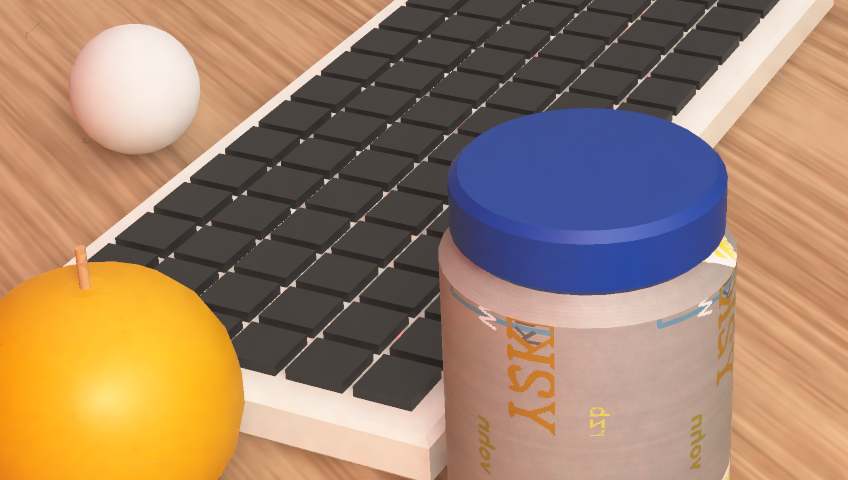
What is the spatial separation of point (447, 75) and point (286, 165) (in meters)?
0.07

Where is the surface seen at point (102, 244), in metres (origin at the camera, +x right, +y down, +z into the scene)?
(-0.088, 0.001, 0.612)

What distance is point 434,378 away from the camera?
0.54 m

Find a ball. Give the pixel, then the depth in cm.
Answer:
[134, 89], 66.3 cm

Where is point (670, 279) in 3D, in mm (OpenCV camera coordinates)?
(50, 8, 452)

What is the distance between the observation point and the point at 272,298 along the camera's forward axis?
582mm

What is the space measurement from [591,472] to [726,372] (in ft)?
0.12

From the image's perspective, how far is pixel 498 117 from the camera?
66.3 centimetres

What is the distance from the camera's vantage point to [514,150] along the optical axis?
0.47 meters

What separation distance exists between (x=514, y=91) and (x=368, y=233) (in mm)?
94

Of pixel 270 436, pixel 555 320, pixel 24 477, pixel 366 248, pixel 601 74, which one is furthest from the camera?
pixel 601 74

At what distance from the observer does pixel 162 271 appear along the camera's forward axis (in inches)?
23.30

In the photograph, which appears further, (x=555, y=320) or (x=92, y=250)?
(x=92, y=250)

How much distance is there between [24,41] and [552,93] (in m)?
0.20

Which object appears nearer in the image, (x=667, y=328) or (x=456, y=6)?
(x=667, y=328)

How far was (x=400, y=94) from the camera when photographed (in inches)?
26.73

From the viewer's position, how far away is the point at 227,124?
70.4 cm

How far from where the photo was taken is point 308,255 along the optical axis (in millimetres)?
596
